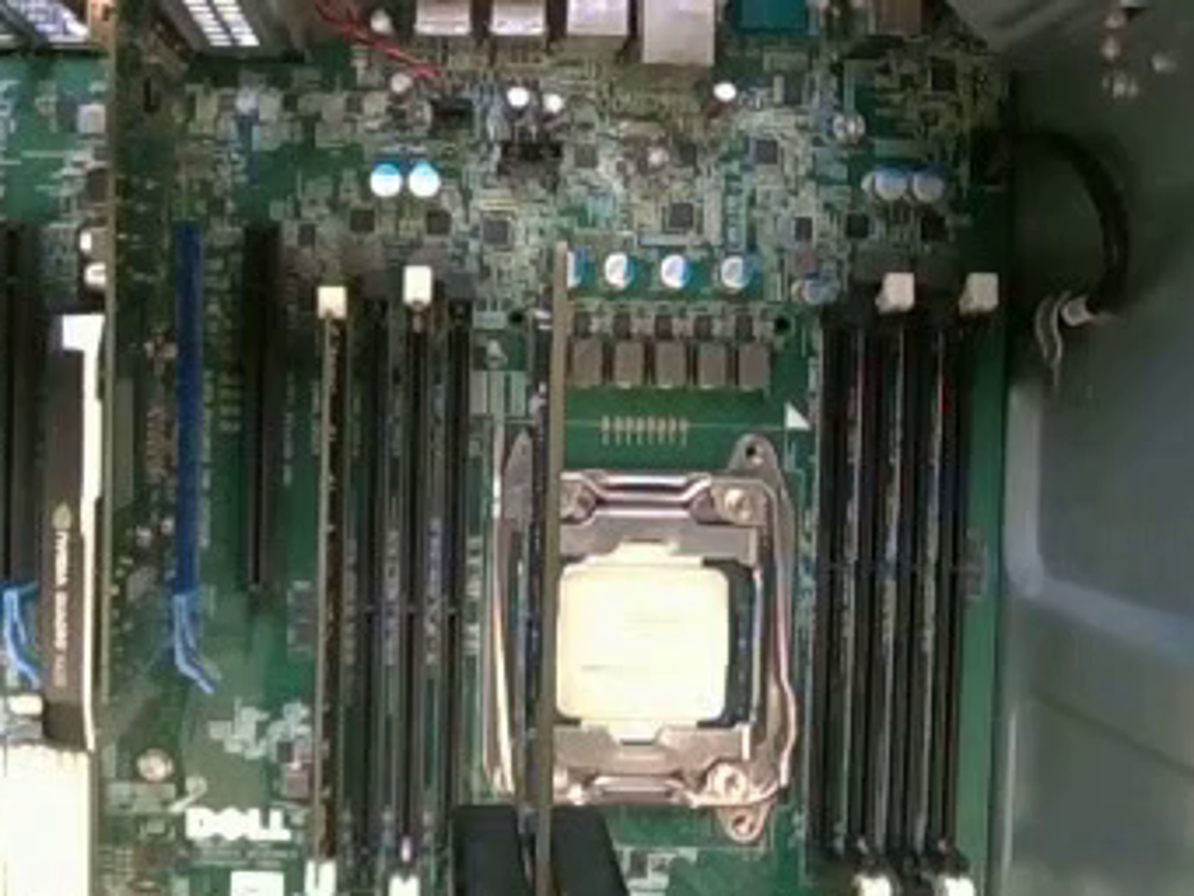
Q: Is the CPU socket more than 4.5 centimetres in width? Return a boolean.
A: true
Q: Along its longest axis, how long is the CPU socket? Answer in cm. Digits only.
A: 8.2
